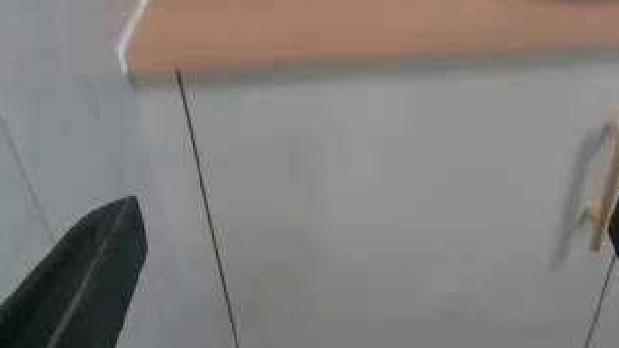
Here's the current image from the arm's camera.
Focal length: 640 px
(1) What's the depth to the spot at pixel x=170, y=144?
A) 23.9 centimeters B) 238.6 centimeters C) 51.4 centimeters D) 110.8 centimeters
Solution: C) 51.4 centimeters
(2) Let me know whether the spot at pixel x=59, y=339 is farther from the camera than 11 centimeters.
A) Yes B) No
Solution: B) No
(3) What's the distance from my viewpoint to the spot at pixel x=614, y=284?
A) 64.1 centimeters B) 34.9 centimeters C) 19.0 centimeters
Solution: A) 64.1 centimeters
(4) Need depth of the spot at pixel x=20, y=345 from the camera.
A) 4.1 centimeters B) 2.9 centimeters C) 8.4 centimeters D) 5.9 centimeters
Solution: C) 8.4 centimeters
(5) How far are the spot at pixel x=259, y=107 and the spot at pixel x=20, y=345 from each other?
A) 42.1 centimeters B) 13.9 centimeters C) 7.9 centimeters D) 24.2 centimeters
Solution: A) 42.1 centimeters
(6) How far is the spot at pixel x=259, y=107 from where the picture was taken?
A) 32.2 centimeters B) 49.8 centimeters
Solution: B) 49.8 centimeters
